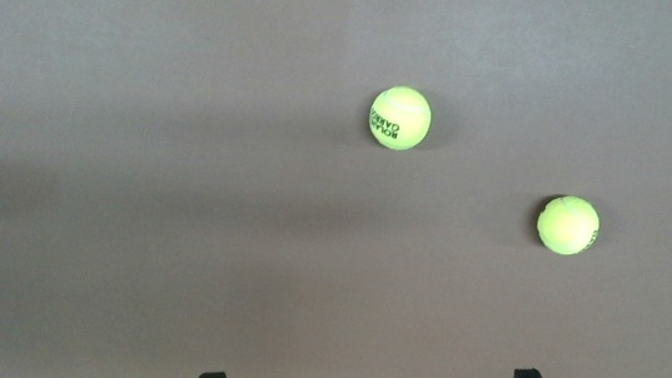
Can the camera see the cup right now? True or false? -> False
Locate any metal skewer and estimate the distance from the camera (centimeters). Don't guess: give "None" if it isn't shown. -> None
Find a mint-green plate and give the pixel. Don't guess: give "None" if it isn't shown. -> None
